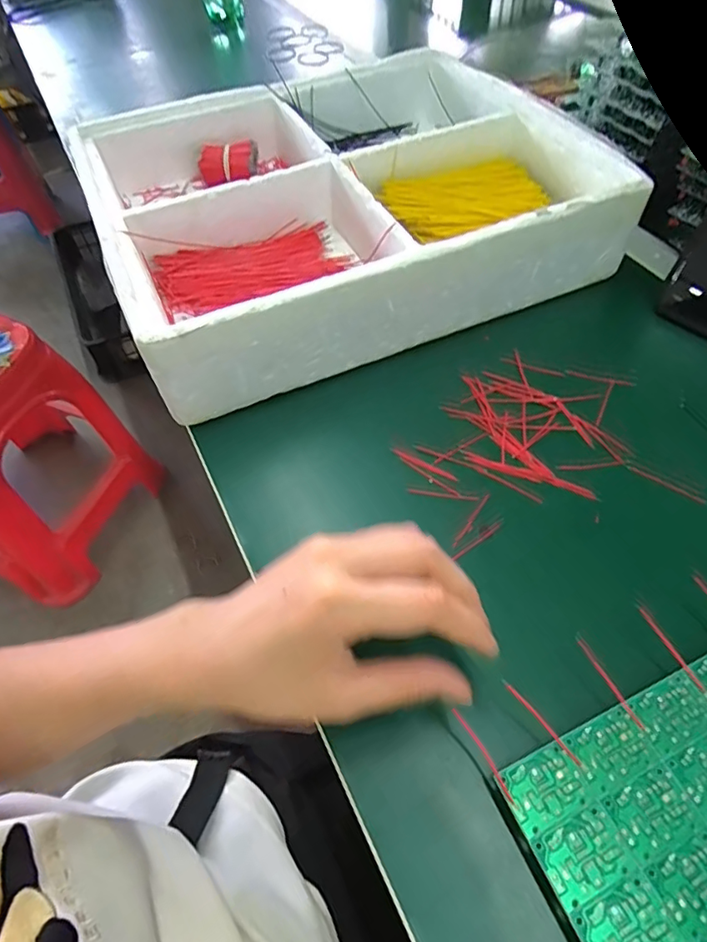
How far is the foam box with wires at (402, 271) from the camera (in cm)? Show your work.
Edge pixels: (142, 361), (651, 180)
True size ≈ 46.1 cm
Size in pixels = √((651 − 142)² + (361 − 180)²) = 540 px
Focal length ≈ 530 px
Depth = focal length × true size ÷ size in pixels = 530 × 46.1 ÷ 540 = 45.2 cm
